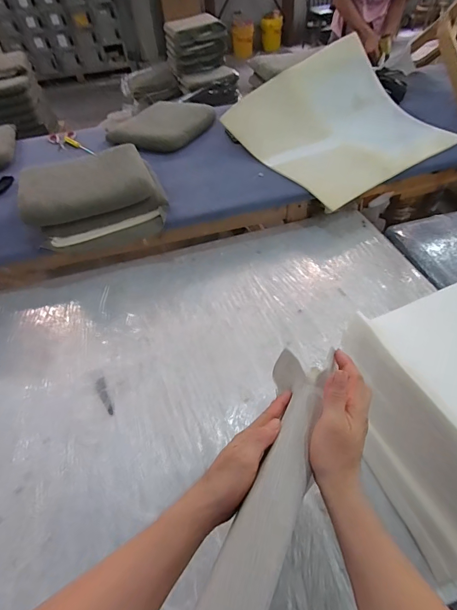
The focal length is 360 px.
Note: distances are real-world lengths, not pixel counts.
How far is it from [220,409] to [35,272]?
0.894m

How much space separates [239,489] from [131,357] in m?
0.730

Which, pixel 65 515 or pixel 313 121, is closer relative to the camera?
pixel 65 515

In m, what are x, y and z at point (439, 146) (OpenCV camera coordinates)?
(0.832, -0.621, 1.450)

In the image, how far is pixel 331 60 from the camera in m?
1.532

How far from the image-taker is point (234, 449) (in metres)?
0.404

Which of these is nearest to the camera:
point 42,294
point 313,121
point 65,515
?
point 65,515

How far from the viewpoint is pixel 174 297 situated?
1.220 metres

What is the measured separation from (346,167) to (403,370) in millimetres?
1063

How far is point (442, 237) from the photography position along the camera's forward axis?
1.294 m

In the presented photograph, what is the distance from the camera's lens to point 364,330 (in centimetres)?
65.1

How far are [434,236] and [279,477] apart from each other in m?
1.230

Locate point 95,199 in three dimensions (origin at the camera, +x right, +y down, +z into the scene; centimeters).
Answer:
(-43.9, -34.6, 120.8)

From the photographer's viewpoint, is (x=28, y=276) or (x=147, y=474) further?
(x=28, y=276)

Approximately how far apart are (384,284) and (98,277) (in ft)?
3.277

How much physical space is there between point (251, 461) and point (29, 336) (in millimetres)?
1011

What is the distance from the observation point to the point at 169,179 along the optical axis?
149.9cm

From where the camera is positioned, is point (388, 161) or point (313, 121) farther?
point (313, 121)

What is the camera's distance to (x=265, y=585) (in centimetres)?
32.4

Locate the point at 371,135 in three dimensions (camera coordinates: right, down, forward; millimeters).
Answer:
(608, -720, 1571)

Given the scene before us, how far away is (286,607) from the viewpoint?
2.091 feet

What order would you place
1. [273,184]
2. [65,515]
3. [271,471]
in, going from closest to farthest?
[271,471] < [65,515] < [273,184]

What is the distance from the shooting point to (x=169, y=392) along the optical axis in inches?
38.16
